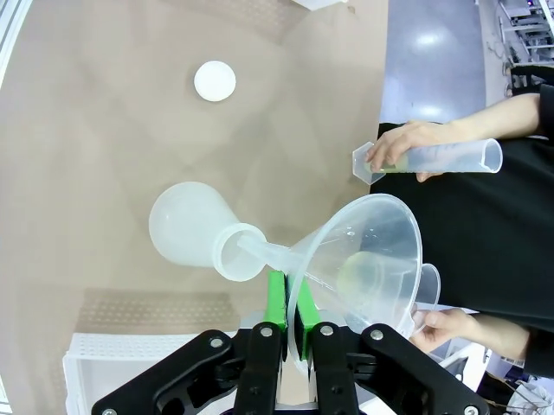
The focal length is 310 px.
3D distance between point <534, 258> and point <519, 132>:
0.210 m.
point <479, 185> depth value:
0.423 m.
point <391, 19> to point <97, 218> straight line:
2.107 m.
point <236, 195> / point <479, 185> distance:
0.372 m.
